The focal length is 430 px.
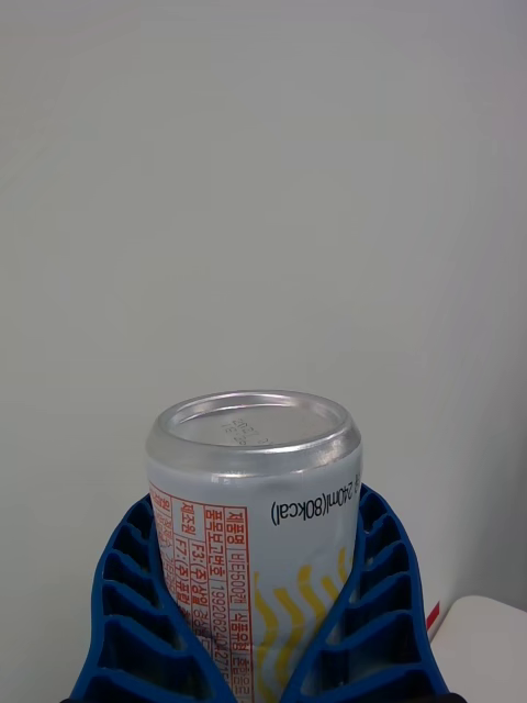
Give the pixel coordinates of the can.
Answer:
[256, 516]

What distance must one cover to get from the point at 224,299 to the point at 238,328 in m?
0.021

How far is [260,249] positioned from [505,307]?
0.425m

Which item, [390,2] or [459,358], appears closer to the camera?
[390,2]

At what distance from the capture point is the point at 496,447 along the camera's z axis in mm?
580

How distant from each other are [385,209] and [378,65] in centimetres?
11.2

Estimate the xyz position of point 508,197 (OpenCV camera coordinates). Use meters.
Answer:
(0.306, -0.194, 0.529)

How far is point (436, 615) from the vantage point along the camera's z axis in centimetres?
51.9

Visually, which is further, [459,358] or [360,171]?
[459,358]

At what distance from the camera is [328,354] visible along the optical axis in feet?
1.076

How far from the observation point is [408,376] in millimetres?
412

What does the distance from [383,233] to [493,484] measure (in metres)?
0.414

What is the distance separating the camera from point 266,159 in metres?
0.275

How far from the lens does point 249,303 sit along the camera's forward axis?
27.3 centimetres

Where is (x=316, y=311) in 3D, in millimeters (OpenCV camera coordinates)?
(40, -31, 316)

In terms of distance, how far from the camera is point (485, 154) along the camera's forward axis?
481mm

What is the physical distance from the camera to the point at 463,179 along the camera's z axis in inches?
17.95

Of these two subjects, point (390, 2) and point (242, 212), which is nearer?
point (242, 212)
